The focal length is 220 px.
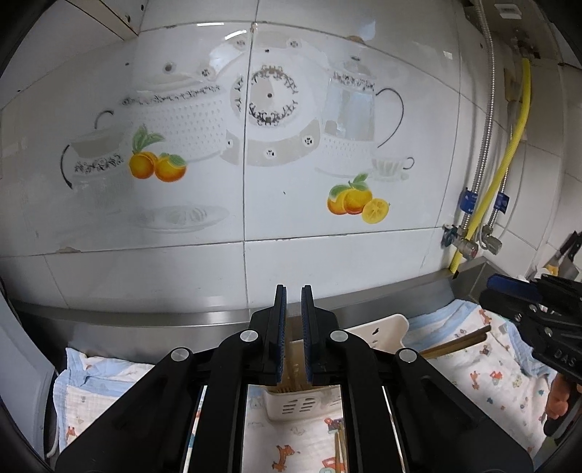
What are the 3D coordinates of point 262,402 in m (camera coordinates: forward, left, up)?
(0.269, 0.047, -0.252)

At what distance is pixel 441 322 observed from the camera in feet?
1.38

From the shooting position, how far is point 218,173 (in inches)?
8.50

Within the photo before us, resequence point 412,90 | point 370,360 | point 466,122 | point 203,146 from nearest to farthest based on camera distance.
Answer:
point 370,360
point 203,146
point 412,90
point 466,122

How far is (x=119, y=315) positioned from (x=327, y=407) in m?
0.32

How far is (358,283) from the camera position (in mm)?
354

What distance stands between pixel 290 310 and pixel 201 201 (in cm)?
19.9

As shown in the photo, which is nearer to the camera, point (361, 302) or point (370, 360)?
point (370, 360)

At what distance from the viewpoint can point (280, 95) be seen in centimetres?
19.5

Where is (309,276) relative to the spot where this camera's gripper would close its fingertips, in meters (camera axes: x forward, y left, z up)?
(0.184, -0.022, -0.024)

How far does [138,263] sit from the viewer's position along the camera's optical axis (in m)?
0.23

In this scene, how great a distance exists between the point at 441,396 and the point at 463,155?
41.4cm

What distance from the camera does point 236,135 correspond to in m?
0.20

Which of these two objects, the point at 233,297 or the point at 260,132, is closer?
the point at 260,132

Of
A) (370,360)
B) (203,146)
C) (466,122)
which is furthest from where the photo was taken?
(466,122)

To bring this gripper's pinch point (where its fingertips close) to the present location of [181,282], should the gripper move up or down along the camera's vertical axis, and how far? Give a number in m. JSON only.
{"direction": "down", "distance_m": 0.026}

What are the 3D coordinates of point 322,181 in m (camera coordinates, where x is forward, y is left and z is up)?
(0.253, -0.034, 0.063)

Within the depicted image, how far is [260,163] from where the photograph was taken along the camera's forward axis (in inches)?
8.83

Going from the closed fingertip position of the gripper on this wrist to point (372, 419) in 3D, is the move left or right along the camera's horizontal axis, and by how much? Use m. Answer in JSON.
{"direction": "right", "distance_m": 0.020}

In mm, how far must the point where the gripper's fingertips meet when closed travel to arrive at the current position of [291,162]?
152

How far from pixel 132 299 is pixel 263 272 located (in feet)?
0.65

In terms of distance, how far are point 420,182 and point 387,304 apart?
0.715ft

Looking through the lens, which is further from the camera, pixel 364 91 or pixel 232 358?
pixel 364 91

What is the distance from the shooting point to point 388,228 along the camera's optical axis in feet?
1.04

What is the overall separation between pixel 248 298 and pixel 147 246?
0.502 feet

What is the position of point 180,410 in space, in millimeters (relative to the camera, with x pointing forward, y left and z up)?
(42, 31, -49)

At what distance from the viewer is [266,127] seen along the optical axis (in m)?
0.21
